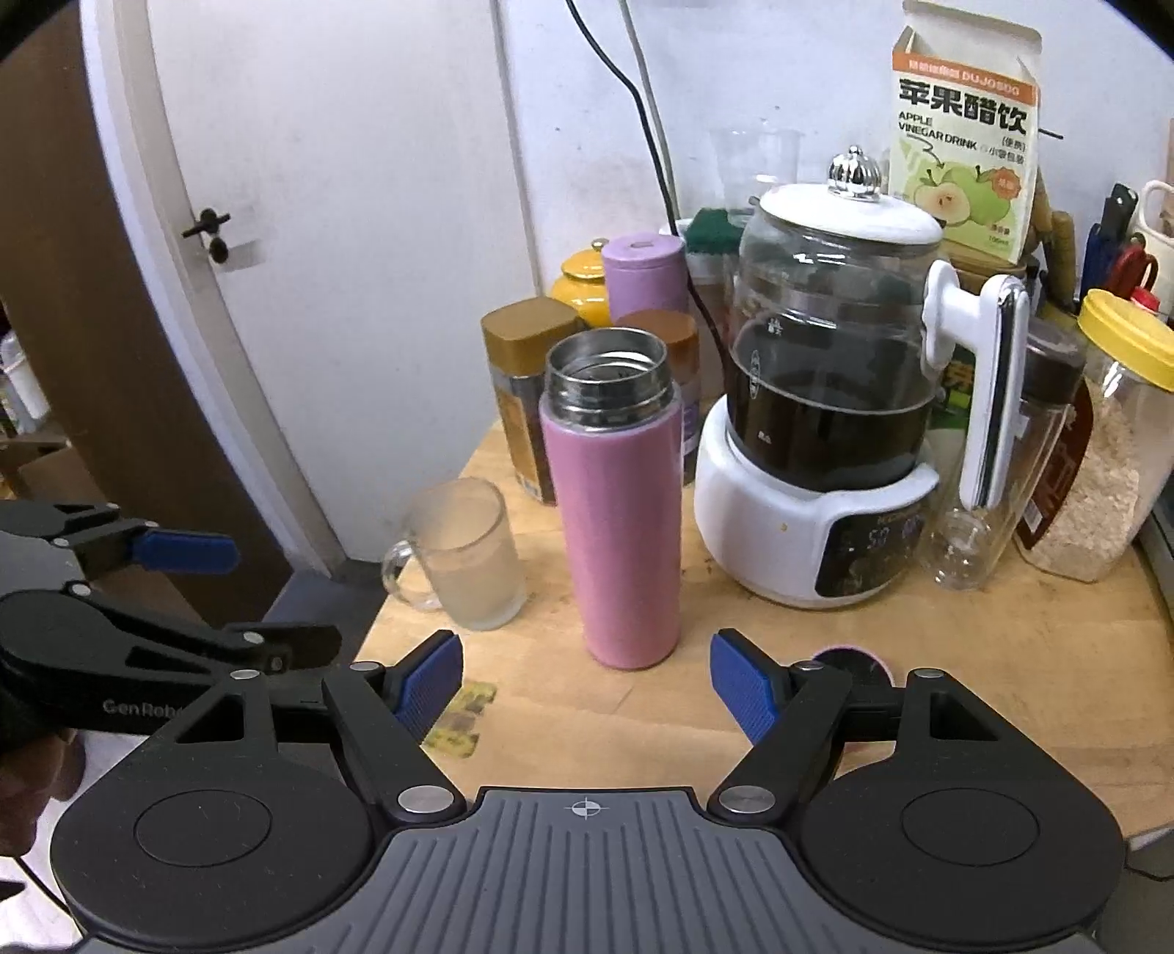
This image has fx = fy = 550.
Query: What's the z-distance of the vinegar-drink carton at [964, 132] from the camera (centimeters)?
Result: About 22.9 cm.
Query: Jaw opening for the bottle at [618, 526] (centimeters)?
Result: Around 5.8 cm across.
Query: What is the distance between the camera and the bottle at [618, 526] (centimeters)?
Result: Looks like 25.0 cm.
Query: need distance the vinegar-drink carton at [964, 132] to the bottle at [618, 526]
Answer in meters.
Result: Straight line: 0.344 m.
